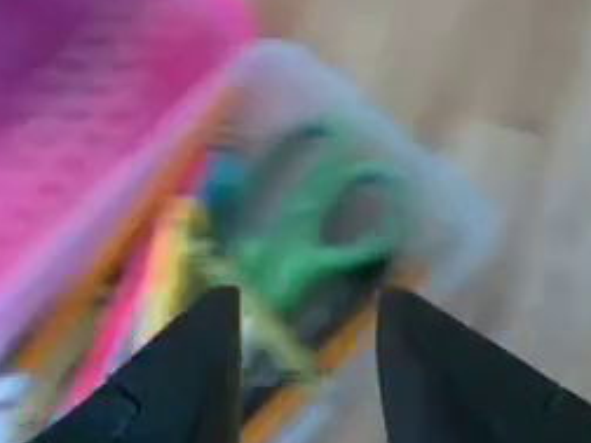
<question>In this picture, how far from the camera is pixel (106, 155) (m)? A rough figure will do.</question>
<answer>It's roughly 0.36 metres from the lens.</answer>
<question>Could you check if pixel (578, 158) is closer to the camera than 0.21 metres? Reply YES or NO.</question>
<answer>NO</answer>
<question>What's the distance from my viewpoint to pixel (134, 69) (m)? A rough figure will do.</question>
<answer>It's roughly 0.36 metres from the lens.</answer>
